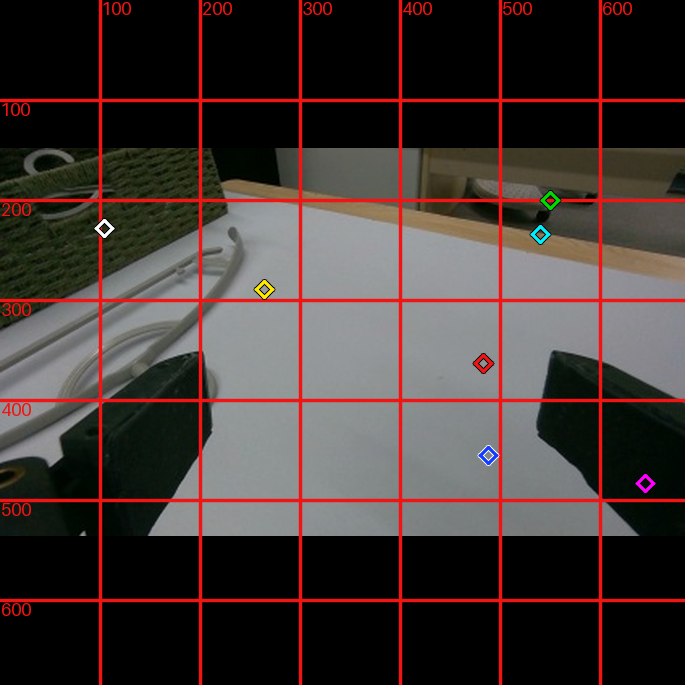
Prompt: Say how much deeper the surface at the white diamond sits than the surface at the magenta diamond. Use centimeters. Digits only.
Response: 34.9

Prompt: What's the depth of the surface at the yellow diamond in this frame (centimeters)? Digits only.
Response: 38.0

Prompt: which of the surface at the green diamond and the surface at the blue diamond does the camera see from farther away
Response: surface at the green diamond

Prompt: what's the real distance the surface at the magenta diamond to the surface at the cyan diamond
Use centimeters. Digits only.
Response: 45.5

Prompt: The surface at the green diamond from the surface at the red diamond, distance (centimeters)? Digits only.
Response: 197.5

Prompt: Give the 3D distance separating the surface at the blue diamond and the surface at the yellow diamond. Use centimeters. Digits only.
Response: 27.0

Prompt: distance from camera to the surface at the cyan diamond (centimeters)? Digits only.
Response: 44.1

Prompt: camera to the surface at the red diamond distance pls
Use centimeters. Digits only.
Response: 27.6

